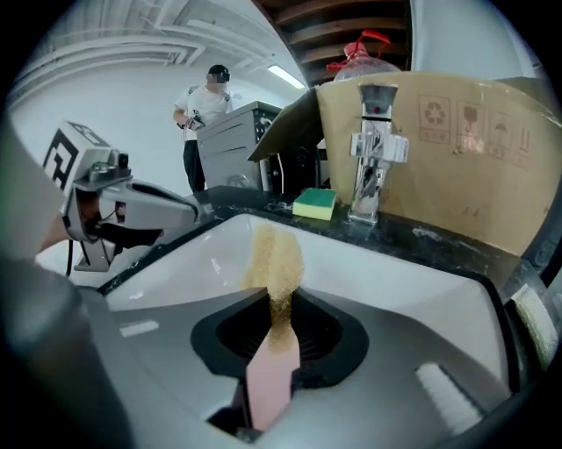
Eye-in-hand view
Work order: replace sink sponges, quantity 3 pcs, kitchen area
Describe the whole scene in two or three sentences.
A gripper is working over a white sink set in a dark counter, with a metal tap and a green and yellow sponge at the back edge. A large cardboard box stands behind the tap, with a clear bag tied in red on top. Further back, a person in a white top and dark headgear stands in a room with white walls.
For pixel (281, 272) and pixel (262, 234), which is farther from the camera?
pixel (262, 234)
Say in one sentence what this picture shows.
A robot gripper holds a tan, spongy tool over a white sink, with a cardboard box and a person in the background.
depth from camera for pixel (305, 302)
approx. 8.3 cm
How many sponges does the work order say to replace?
3 pcs
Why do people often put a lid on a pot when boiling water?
A lid keeps the heat in, so the water boils faster.
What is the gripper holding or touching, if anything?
It is holding a tan, spongy-looking object with a pink part at its base.
Which one's nearer, the tap at (375, 145) or pixel (252, 125)?
the tap at (375, 145)
